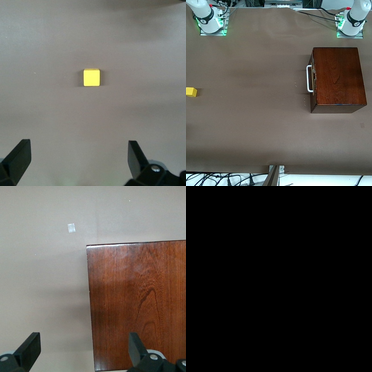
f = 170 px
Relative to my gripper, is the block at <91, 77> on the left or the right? right
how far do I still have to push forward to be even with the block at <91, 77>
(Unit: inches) 14.1 inches
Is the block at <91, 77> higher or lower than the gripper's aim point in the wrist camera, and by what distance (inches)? up: 1.6 inches
